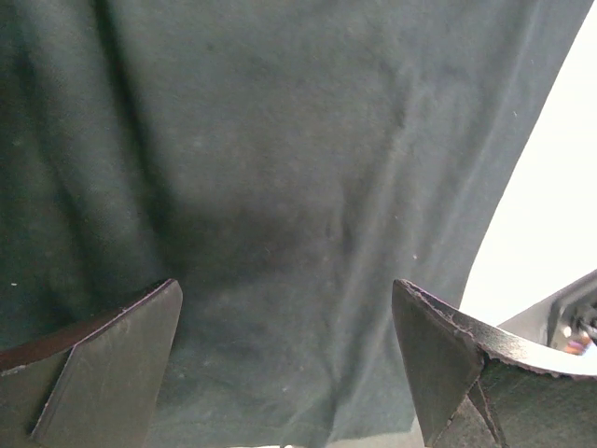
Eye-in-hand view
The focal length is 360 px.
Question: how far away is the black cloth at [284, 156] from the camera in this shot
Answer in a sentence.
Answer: From the viewpoint of this photo, the black cloth is 6.3 inches away.

